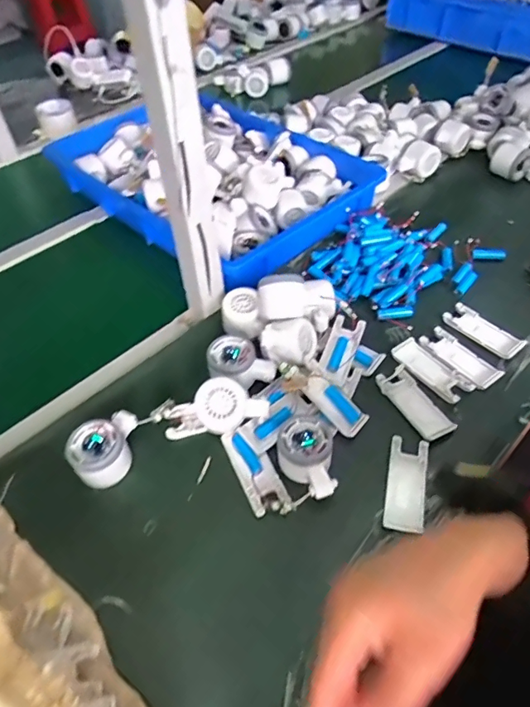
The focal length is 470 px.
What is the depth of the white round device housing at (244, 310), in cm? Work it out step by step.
Opposite edges: (248, 287), (248, 338)
Actual span ≈ 6.9 cm
Span in pixels = 338 - 287 = 51 px
Depth = focal length · actual span / span in pixels = 470 · 6.9 / 51 = 63.6 cm
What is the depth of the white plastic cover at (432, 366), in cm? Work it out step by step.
Opposite edges: (394, 346), (459, 399)
Actual span ≈ 10.5 cm
Span in pixels = √((459 - 394)² + (399 - 346)²) = 84 px
Depth = focal length · actual span / span in pixels = 470 · 10.5 / 84 = 58.8 cm
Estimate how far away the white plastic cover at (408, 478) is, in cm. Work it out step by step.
Opposite edges: (421, 441), (410, 533)
Actual span ≈ 9.8 cm
Span in pixels = √((421 - 410)² + (533 - 441)²) = 93 px
Depth = focal length · actual span / span in pixels = 470 · 9.8 / 93 = 49.5 cm
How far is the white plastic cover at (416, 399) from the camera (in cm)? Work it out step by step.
Opposite edges: (380, 373), (439, 438)
Actual span ≈ 10.5 cm
Span in pixels = √((439 - 380)² + (438 - 373)²) = 88 px
Depth = focal length · actual span / span in pixels = 470 · 10.5 / 88 = 56.1 cm
